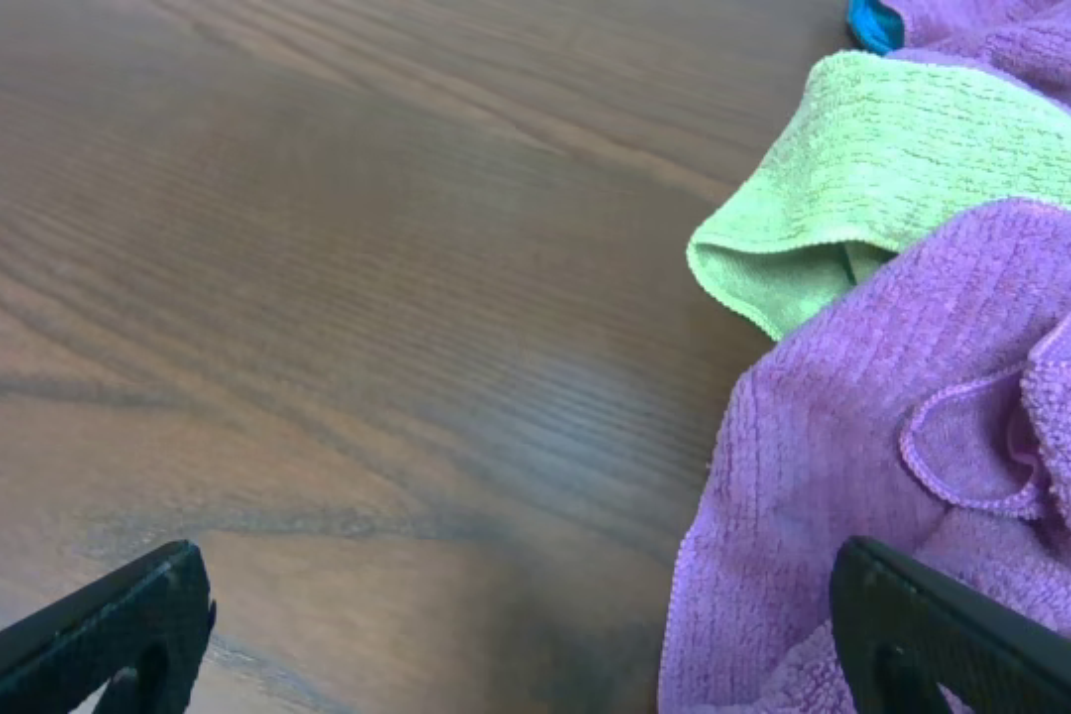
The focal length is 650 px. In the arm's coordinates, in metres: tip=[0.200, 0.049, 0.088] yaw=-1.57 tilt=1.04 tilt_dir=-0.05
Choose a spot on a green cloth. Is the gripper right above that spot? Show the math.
Green cloth: pixel (903, 169)
Spot straight below the gripper: (477, 689)
Offset right in the picture ≈ 0.142 m
Offset up in the picture ≈ 0.157 m
Picture right, in the arm's axes = (cos(yaw), sin(yaw)) = (cos(-1.57), sin(-1.57)) = (0.001, -1.000)
Picture up, in the arm's axes = (-sin(yaw), cos(yaw)) = (1.000, 0.001)
Move = offset right × picture right + offset up × picture up = 0.142 × (0.001, -1.000) + 0.157 × (1.000, 0.001) = (0.157, -0.142) m
New position = tip + move = (0.200, 0.049) + (0.157, -0.142) = (0.357, -0.093) m
Distance to move = √(0.157² + (-0.142)²) = 0.212 m
Lined up (within 0.02 m)? 0.212 ≥ 0.02, so no
